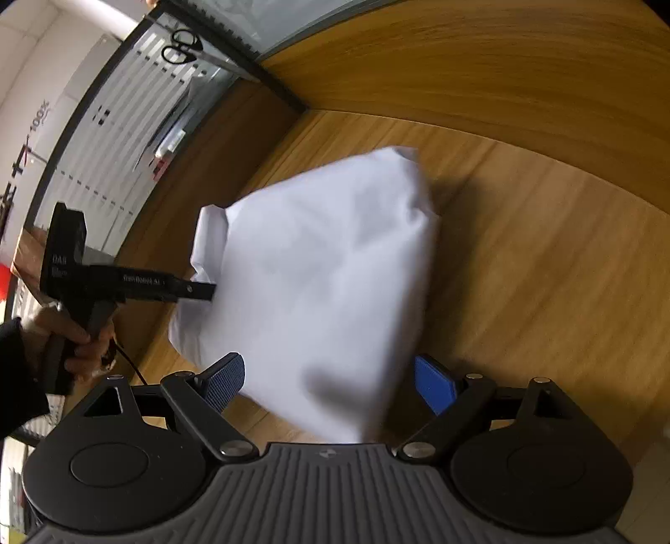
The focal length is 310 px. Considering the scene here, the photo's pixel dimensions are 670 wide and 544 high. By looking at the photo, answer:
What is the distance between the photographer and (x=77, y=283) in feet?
0.857

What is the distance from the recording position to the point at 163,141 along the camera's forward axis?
1.592ft

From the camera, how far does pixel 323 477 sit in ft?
0.168

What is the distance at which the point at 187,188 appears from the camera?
0.536 m

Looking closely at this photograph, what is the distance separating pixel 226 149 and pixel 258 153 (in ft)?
0.207

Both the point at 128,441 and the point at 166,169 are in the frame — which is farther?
the point at 166,169

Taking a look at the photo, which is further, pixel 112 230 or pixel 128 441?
pixel 112 230

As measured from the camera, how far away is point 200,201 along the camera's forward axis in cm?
56.0

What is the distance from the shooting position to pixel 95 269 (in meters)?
0.275

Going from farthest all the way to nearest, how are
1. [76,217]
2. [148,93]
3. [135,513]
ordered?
[148,93], [76,217], [135,513]

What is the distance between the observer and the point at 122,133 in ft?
1.447

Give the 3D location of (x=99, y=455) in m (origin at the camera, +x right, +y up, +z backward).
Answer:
(-0.047, -0.036, -0.047)

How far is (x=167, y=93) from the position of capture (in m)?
0.442

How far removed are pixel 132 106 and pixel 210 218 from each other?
1.058 feet

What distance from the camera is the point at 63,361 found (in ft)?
0.818

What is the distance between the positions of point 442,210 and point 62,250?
0.373 meters

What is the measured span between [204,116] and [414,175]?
480 mm

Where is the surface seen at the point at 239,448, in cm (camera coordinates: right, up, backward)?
(-1.8, -3.5, -6.0)

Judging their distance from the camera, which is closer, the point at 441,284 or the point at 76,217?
the point at 441,284

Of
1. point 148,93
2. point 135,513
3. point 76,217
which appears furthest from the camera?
point 148,93

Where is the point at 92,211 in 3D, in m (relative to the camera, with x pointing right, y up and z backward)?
(-0.447, 0.144, -0.479)

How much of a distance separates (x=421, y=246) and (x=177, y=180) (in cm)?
50.8

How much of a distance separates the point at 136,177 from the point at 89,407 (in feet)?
1.861
